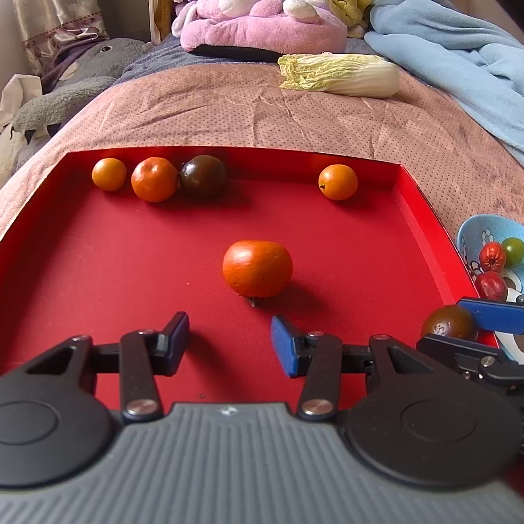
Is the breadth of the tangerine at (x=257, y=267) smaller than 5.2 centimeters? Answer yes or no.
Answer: Yes
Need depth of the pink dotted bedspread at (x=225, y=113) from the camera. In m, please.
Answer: Roughly 0.362 meters from the viewpoint.
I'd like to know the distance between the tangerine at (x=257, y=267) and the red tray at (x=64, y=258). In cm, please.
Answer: Somewhere around 15.0 centimeters.
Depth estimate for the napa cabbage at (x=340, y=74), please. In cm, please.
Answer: The napa cabbage at (x=340, y=74) sits about 39.8 centimeters away.
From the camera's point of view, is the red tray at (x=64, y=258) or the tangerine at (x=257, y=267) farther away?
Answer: The red tray is the farther one.
